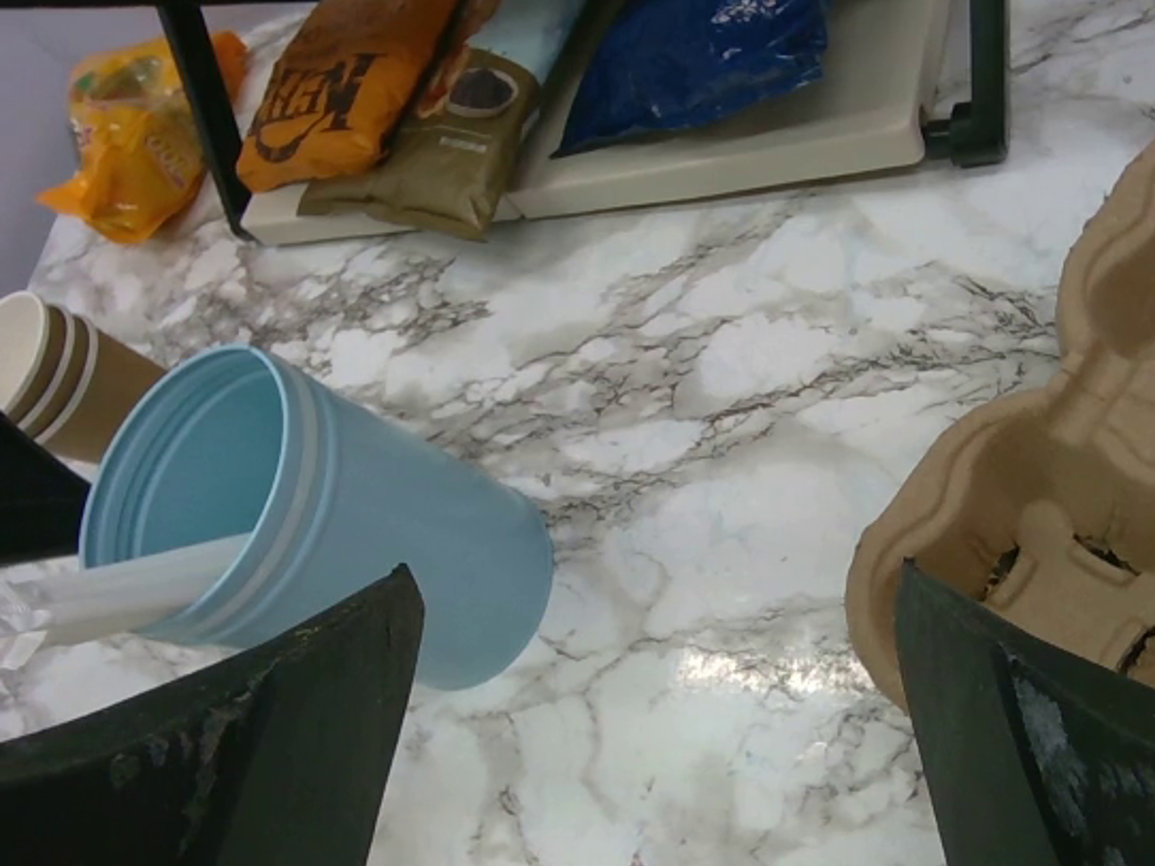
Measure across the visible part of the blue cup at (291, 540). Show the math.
Real size ~ 18.4 cm
Endpoints: (113, 442), (510, 661)
Apparent size = sqrt((510 - 113)**2 + (661 - 442)**2) = 453 px
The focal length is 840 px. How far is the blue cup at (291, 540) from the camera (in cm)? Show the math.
Depth = focal length * real size / apparent size = 840 * 18.4 / 453 = 34.1 cm
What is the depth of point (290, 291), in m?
0.570
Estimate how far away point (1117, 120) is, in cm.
35.5
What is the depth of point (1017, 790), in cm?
9.4
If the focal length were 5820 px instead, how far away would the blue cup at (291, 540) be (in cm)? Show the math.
Depth = focal length * real size / apparent size = 5820 * 18.4 / 453 = 236.4 cm
